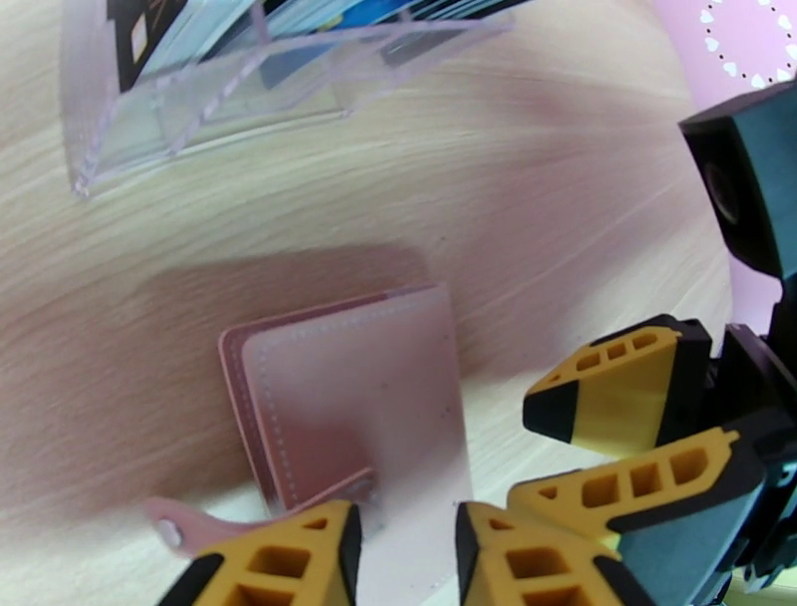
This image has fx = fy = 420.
**Measure the sideways offset of the credit cards seen at (334, 16) from the jaws. (Unit: cm)**
Left 1.8 cm

**Looking at the image, does the card holder seen at (349, 390) sit to the right of the end effector?**
No

**The credit cards seen at (334, 16): how far in front of the fingers, along the direction the hand points? (Unit: cm)**
4.2 cm

**What's the approach-axis offset to the card holder seen at (349, 390) from the fingertips? (Unit: cm)**
3.0 cm

